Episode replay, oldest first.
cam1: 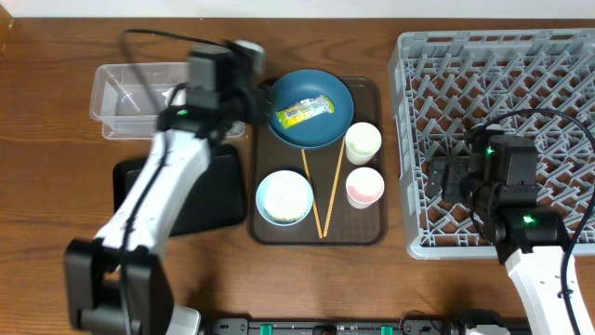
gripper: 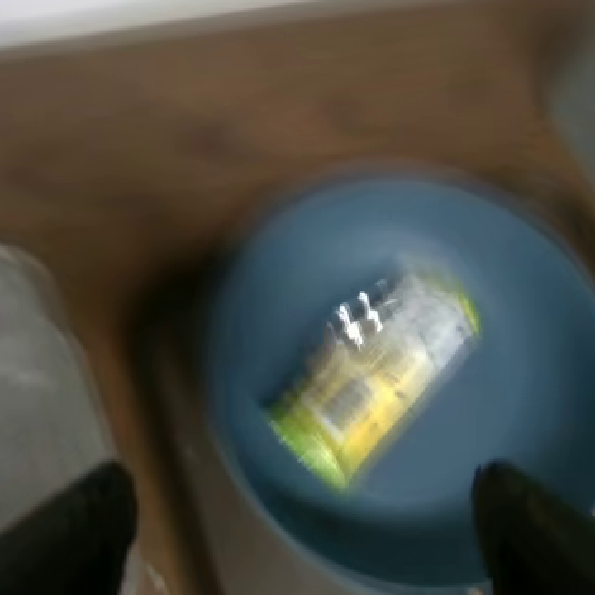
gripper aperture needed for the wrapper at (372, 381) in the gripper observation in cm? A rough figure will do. Just about 6 cm.
